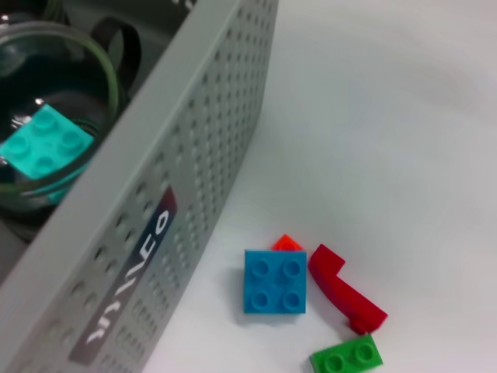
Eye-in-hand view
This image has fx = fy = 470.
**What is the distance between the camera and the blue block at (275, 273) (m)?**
0.23 m

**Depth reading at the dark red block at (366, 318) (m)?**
0.23 m

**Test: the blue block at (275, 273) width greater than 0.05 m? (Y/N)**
N

